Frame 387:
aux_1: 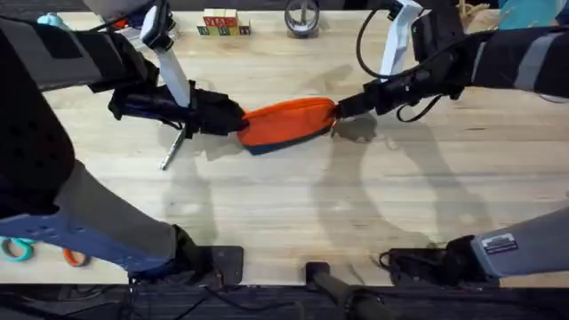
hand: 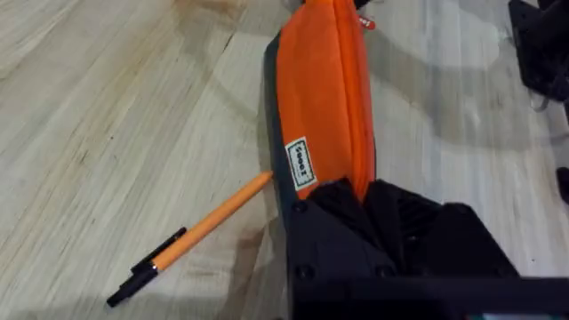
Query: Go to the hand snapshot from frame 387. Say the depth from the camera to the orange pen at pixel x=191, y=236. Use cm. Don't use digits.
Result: twenty-three centimetres
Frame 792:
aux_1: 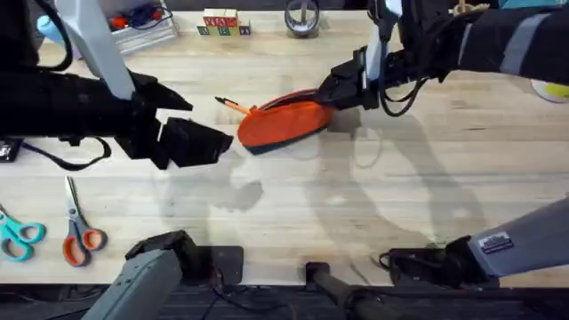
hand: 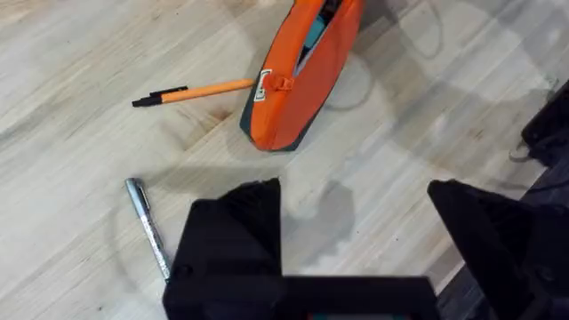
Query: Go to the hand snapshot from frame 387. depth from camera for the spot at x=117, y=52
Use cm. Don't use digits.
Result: twenty-nine centimetres
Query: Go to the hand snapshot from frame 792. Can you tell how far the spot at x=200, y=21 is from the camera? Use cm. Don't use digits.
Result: forty centimetres
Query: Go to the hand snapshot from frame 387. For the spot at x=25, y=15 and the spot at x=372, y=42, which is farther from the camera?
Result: the spot at x=372, y=42
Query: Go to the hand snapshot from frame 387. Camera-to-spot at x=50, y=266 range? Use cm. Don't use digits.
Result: twenty centimetres
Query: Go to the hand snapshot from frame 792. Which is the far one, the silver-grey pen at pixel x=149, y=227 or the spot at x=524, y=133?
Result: the spot at x=524, y=133
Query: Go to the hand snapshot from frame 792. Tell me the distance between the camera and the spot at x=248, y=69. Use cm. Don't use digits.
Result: forty-one centimetres
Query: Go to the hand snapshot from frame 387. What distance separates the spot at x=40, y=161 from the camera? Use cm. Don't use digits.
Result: twenty-three centimetres
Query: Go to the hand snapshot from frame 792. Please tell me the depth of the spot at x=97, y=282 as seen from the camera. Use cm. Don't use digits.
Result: thirty-five centimetres
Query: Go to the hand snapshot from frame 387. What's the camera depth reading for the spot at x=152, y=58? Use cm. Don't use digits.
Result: twenty-nine centimetres
